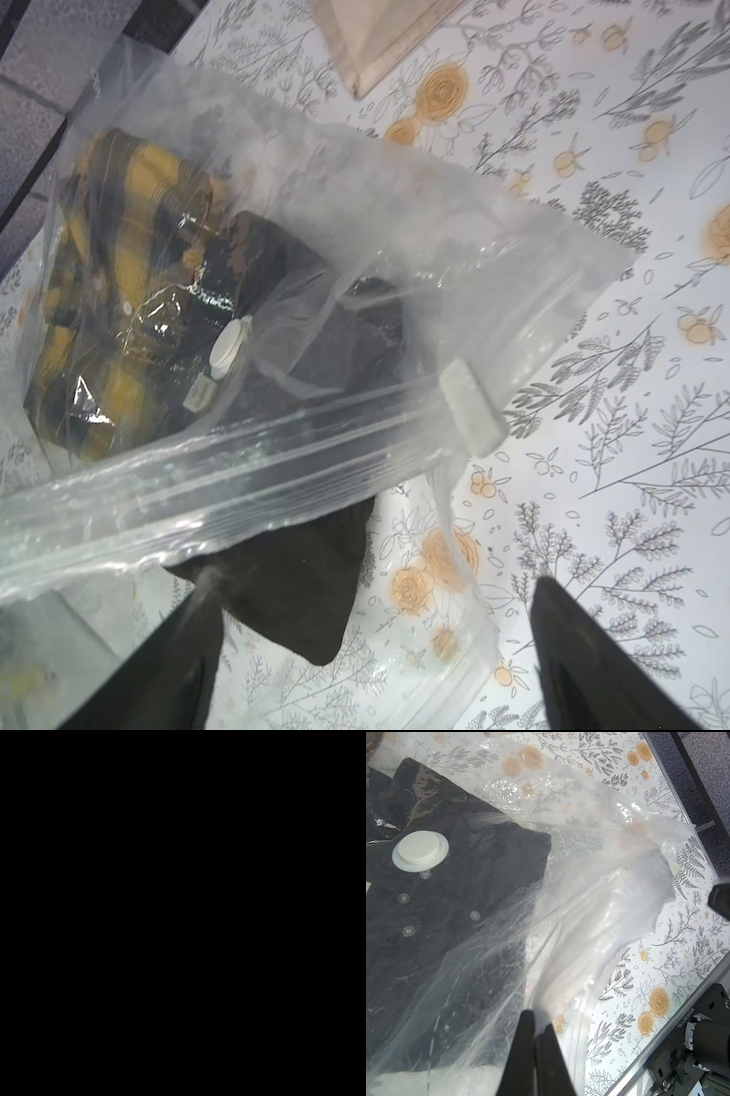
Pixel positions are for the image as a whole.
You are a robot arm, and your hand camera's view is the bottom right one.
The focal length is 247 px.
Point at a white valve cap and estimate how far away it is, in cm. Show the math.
Location: (420, 850)
Opposite edges: (394, 864), (446, 838)
Size in pixels = √((446 - 394)² + (864 - 838)²) = 58 px
True size ≈ 5.9 cm
Distance = focal length × true size / size in pixels = 247 × 5.9 / 58 = 25.1 cm
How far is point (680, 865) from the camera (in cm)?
45.9
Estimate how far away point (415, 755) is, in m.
0.314
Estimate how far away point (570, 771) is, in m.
0.408
